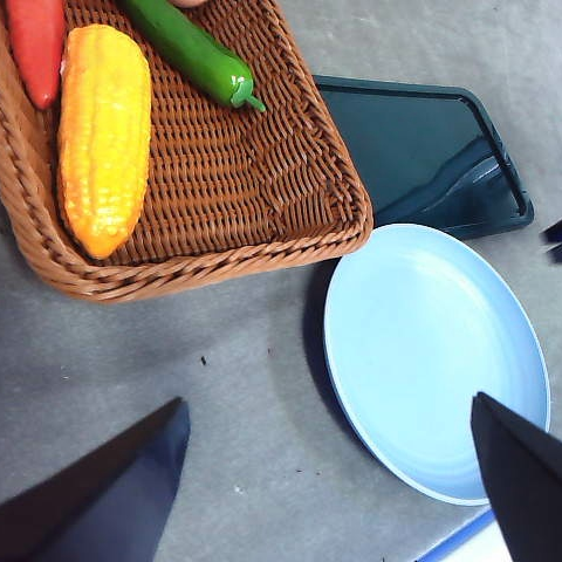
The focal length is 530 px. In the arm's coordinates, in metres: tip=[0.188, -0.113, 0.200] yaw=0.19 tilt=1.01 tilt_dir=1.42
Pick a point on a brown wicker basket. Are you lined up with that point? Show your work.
Brown wicker basket: at (242, 176)
Spot straight below the gripper: (159, 522)
Gap right in the picture ≈ 0.014 m
Gap up in the picture ≈ 0.214 m
Picture right, in the arm's axes = (cos(yaw), sin(yaw)) = (cos(0.19), sin(0.19)) = (0.982, 0.189)
Picture up, in the arm's axes = (-sin(yaw), cos(yaw)) = (-0.189, 0.982)
Move = gap right × picture right + gap up × picture up = 0.014 × (0.982, 0.189) + 0.214 × (-0.189, 0.982) = (-0.027, 0.213) m
Goal = tip + move = (0.188, -0.113) + (-0.027, 0.213) = (0.161, 0.100) m
Length of the move = √((-0.027)² + 0.213²) = 0.215 m
Lined up (within 0.02 m)? 0.215 ≥ 0.02, so no
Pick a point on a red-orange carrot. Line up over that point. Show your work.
Red-orange carrot: at (36, 40)
Spot straight below the gripper: (159, 522)
Gap right in the picture ≈ -0.118 m
Gap up in the picture ≈ 0.227 m
Picture right, in the arm's axes = (cos(yaw), sin(yaw)) = (cos(0.19), sin(0.19)) = (0.982, 0.189)
Picture up, in the arm's axes = (-sin(yaw), cos(yaw)) = (-0.189, 0.982)
Move = gap right × picture right + gap up × picture up = -0.118 × (0.982, 0.189) + 0.227 × (-0.189, 0.982) = (-0.159, 0.201) m
Goal = tip + move = (0.188, -0.113) + (-0.159, 0.201) = (0.029, 0.088) m
Length of the move = √((-0.159)² + 0.201²) = 0.256 m
Lined up before moving (within 0.02 m)? 0.256 ≥ 0.02, so no
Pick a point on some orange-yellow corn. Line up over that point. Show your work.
Orange-yellow corn: at (104, 134)
Spot straight below the gripper: (159, 522)
Gap right in the picture ≈ -0.071 m
Gap up in the picture ≈ 0.164 m
Picture right, in the arm's axes = (cos(yaw), sin(yaw)) = (cos(0.19), sin(0.19)) = (0.982, 0.189)
Picture up, in the arm's axes = (-sin(yaw), cos(yaw)) = (-0.189, 0.982)
Move = gap right × picture right + gap up × picture up = -0.071 × (0.982, 0.189) + 0.164 × (-0.189, 0.982) = (-0.101, 0.148) m
Goal = tip + move = (0.188, -0.113) + (-0.101, 0.148) = (0.087, 0.035) m
Length of the move = √((-0.101)² + 0.148²) = 0.179 m
Lined up before moving (within 0.02 m)? 0.179 ≥ 0.02, so no
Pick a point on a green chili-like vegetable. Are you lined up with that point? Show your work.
Green chili-like vegetable: at (196, 53)
Spot straight below the gripper: (159, 522)
Gap right in the picture ≈ -0.035 m (measured parallel to the ground, though from here the point appears right of the landing spot)
Gap up in the picture ≈ 0.272 m
Picture right, in the arm's axes = (cos(yaw), sin(yaw)) = (cos(0.19), sin(0.19)) = (0.982, 0.189)
Picture up, in the arm's axes = (-sin(yaw), cos(yaw)) = (-0.189, 0.982)
Move = gap right × picture right + gap up × picture up = -0.035 × (0.982, 0.189) + 0.272 × (-0.189, 0.982) = (-0.086, 0.260) m
Goal = tip + move = (0.188, -0.113) + (-0.086, 0.260) = (0.102, 0.147) m
Length of the move = √((-0.086)² + 0.260²) = 0.274 m
Lined up (within 0.02 m)? 0.274 ≥ 0.02, so no
